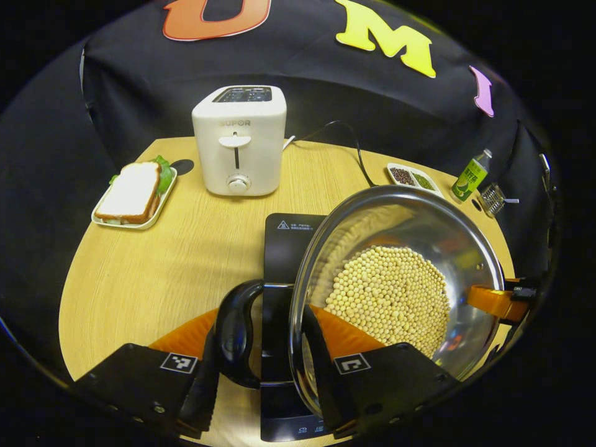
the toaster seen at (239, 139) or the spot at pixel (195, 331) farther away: toaster seen at (239, 139)
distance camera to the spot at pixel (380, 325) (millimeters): 168
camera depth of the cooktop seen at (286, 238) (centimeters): 21.5
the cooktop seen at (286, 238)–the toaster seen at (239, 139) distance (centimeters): 14.2
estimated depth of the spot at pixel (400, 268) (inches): 8.6
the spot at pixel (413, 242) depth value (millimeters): 235
